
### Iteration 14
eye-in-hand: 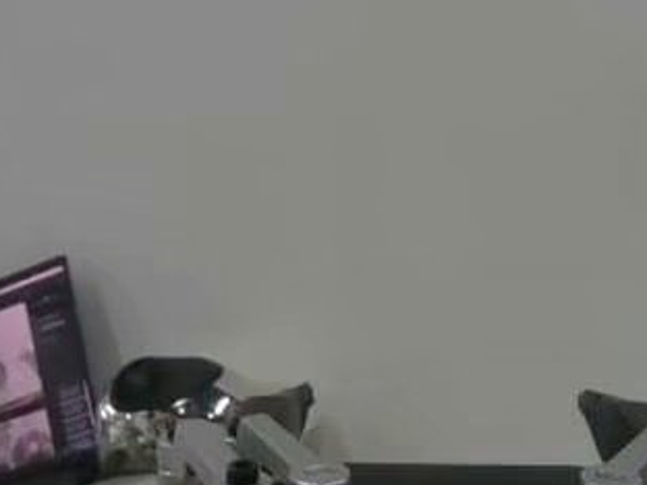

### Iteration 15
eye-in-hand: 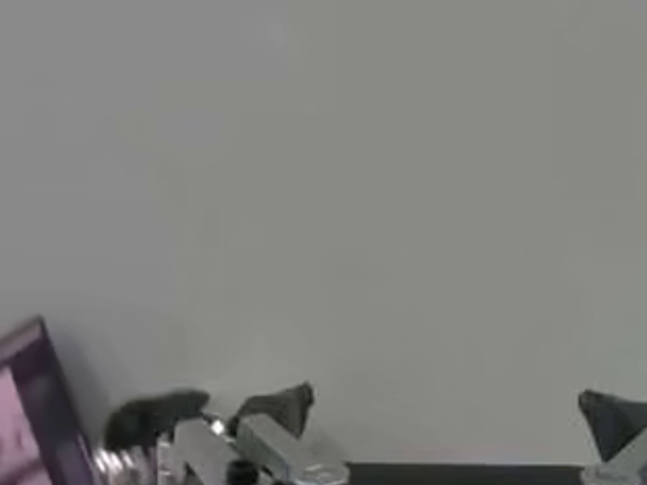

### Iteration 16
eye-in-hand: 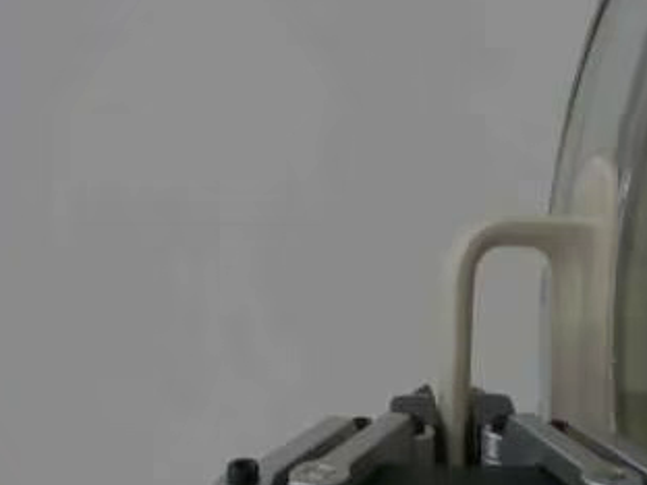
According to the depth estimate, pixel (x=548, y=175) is 52.7 cm from the camera.
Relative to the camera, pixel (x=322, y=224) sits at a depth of 54.2 cm.
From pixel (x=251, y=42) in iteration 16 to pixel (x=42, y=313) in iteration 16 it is 26.7 cm.
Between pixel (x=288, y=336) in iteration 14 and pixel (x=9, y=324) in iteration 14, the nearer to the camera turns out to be pixel (x=288, y=336) in iteration 14.
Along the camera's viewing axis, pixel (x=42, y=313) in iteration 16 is 56.3 cm out.
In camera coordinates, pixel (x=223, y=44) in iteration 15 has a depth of 79.1 cm.
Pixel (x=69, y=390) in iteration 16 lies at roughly 55.6 cm from the camera.
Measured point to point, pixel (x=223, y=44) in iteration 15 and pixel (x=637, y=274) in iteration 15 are 51.6 cm apart.
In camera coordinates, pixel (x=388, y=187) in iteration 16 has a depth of 53.9 cm.
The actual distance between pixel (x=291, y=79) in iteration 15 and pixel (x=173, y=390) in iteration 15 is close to 39.6 cm.
